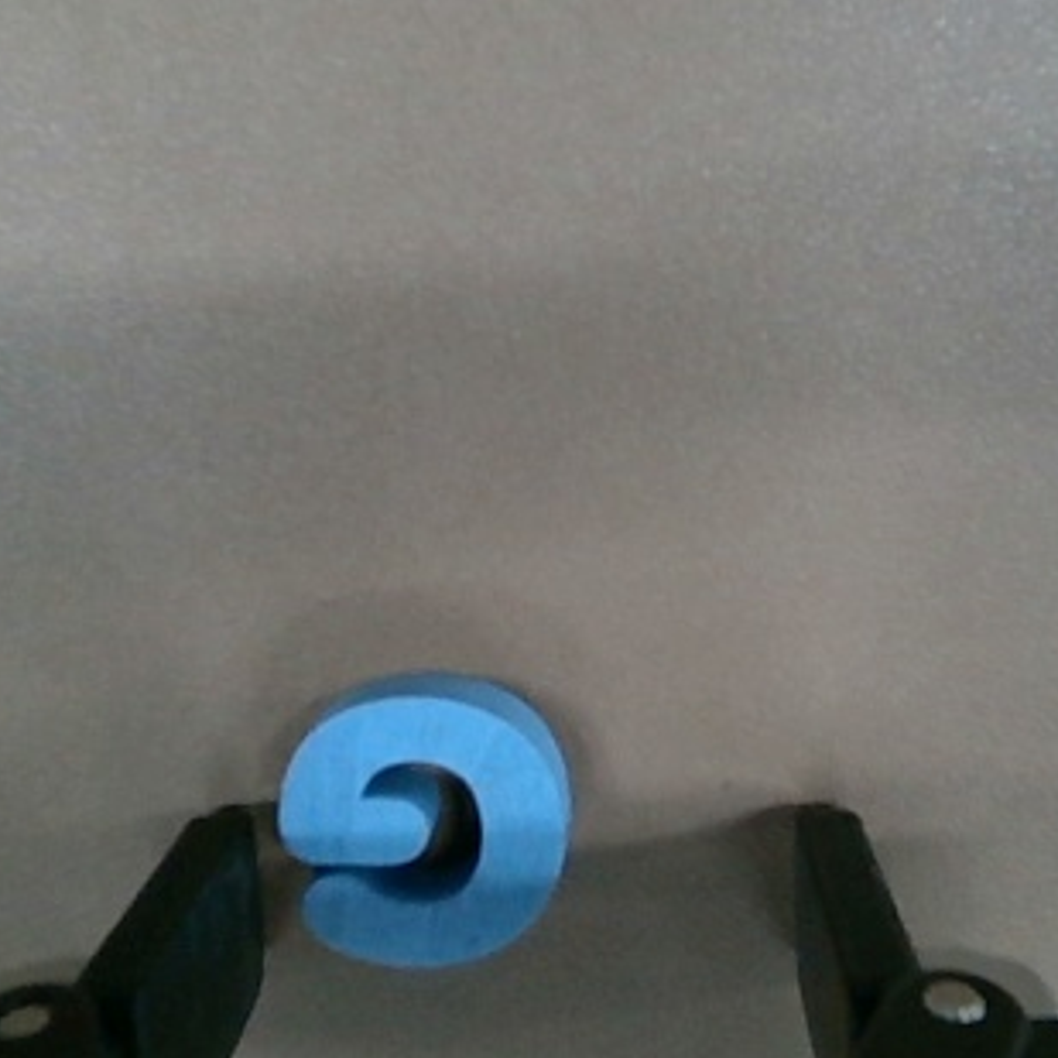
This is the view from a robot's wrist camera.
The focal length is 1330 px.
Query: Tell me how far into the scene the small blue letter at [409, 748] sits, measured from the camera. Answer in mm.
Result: 144 mm.
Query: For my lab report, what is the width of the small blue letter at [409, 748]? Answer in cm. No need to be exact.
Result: 3 cm.
